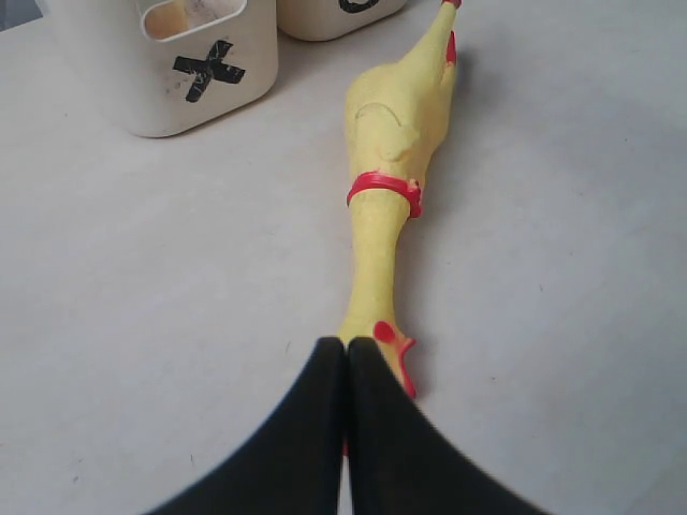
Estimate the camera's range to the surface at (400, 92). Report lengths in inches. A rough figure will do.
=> About 14 inches from the camera.
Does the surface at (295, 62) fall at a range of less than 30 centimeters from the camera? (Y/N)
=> N
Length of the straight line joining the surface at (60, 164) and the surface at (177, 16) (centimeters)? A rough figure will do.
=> Around 15 centimeters.
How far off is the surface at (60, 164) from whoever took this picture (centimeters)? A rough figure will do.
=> About 43 centimeters from the camera.
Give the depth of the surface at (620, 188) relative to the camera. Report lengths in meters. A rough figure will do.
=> About 0.42 meters.
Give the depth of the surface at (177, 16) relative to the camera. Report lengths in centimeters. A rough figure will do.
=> 44 centimeters from the camera.
